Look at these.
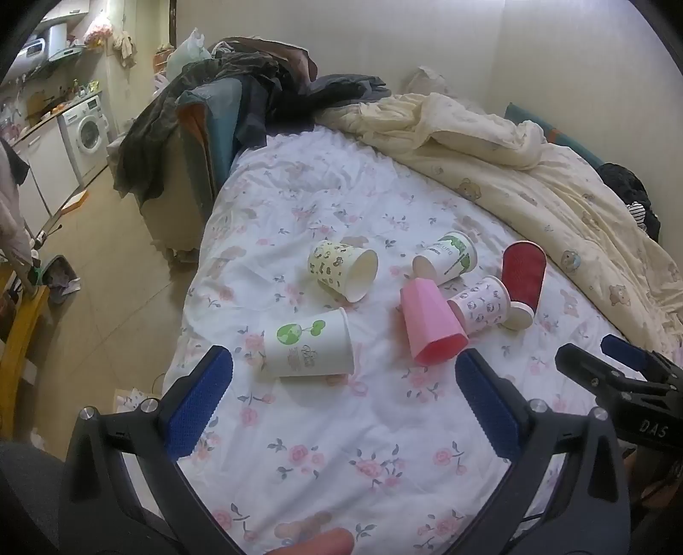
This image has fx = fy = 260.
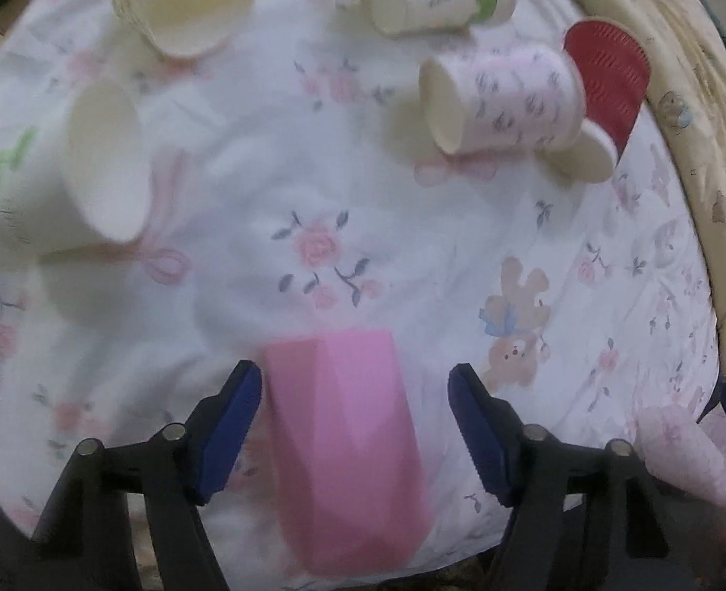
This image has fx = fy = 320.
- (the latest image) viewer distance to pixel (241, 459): 13.3 centimeters.
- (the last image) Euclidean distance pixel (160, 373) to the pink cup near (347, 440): 9.1 centimeters.
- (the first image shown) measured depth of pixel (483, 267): 42.4 centimeters.
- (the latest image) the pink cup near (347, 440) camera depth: 9.9 centimeters.
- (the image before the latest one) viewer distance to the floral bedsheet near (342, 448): 21.1 centimeters.
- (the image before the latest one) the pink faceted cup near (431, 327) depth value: 26.6 centimeters.
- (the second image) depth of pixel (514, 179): 17.5 centimeters.
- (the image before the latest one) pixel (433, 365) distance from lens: 29.1 centimeters.
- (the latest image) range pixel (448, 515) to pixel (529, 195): 19.9 centimeters.
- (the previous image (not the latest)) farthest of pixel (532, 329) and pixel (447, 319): Pixel (532, 329).
